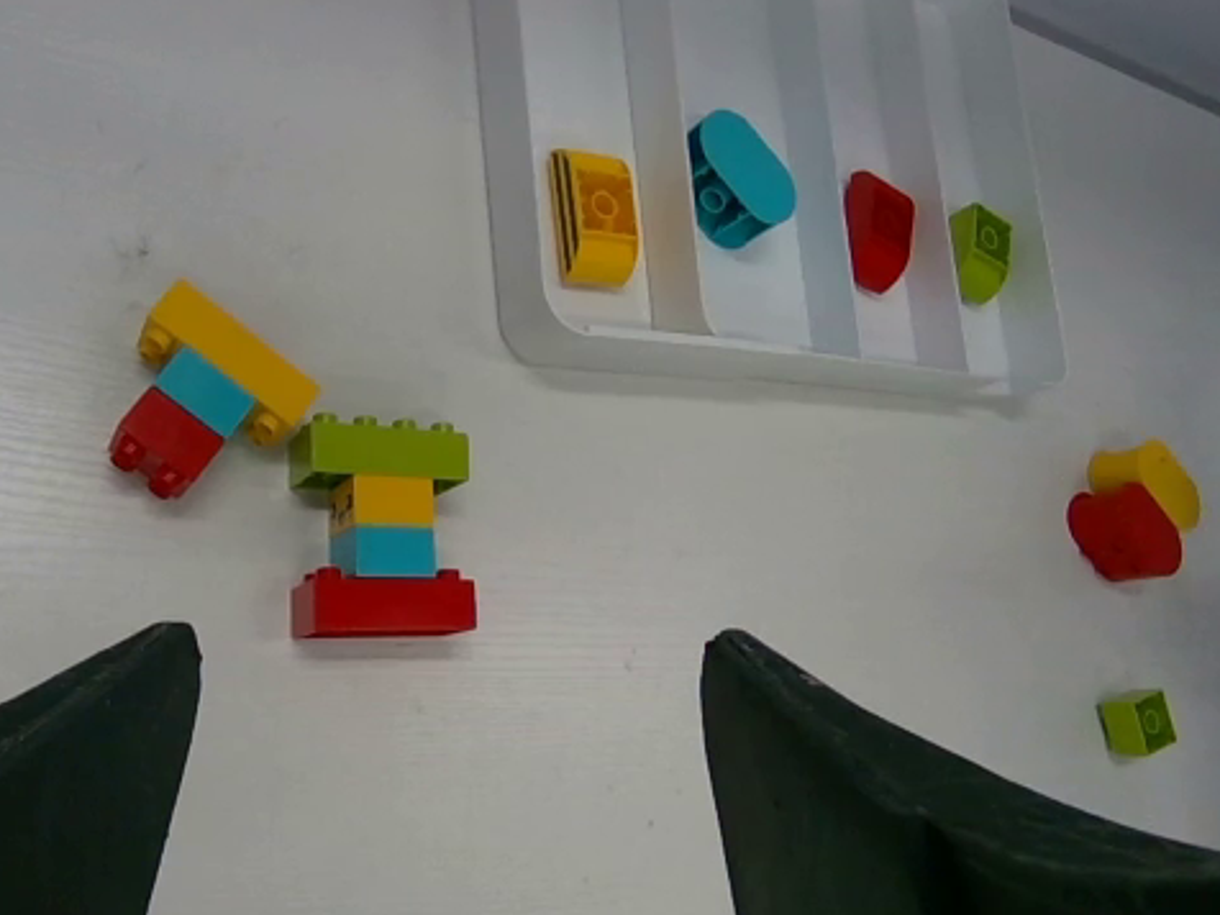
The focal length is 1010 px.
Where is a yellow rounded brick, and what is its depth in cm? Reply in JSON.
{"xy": [1149, 478], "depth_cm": 58.3}
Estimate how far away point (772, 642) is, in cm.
47.5
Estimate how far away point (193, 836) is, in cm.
34.8
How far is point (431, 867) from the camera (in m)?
0.384
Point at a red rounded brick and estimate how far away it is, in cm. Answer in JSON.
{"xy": [1123, 531], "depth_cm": 57.4}
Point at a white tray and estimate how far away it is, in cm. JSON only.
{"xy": [772, 365], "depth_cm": 47.1}
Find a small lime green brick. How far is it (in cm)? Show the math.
Position in the image: (1136, 721)
Opposite edges: (1102, 733), (1169, 716)
Apparent size = sqrt((1169 - 1102)**2 + (733 - 716)**2) = 69 px
Physical size ~ 3.7 cm
Distance = focal length * physical size / apparent size = 1010 * 3.7 / 69 = 54.2 cm
